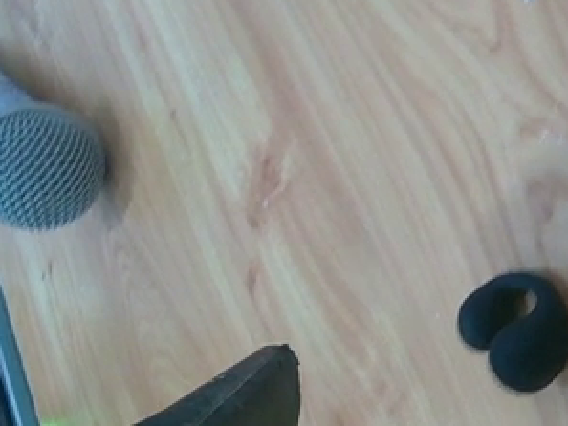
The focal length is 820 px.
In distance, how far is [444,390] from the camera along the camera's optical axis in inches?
7.62

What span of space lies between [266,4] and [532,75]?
111 mm

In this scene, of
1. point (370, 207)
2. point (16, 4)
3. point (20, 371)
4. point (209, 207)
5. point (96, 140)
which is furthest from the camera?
point (20, 371)

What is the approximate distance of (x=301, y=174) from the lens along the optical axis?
0.800 feet

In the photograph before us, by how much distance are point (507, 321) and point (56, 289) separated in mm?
324

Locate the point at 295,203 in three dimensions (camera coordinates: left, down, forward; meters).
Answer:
(-0.005, -0.003, 0.247)

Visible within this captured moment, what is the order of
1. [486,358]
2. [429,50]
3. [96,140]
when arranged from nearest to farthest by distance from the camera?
1. [486,358]
2. [429,50]
3. [96,140]

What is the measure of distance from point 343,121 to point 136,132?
0.460ft

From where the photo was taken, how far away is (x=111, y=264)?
1.243ft

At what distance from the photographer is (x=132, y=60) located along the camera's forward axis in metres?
0.345

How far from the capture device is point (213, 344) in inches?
11.78

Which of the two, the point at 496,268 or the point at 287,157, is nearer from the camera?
the point at 496,268

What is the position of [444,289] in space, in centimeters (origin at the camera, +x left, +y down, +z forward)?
(-3.8, 1.8, 19.2)

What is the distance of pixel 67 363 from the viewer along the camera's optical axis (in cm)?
44.0

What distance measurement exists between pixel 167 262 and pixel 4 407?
25.8cm

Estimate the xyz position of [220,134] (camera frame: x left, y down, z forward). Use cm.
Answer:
(1.9, -2.6, 28.6)

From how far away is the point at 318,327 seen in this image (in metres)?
0.240

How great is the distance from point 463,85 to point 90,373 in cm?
28.2

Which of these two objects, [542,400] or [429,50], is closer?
[542,400]

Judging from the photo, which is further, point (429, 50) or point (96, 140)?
point (96, 140)

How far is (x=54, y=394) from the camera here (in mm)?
464

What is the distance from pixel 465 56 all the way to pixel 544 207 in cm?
4.1

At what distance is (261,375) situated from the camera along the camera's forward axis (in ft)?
0.417
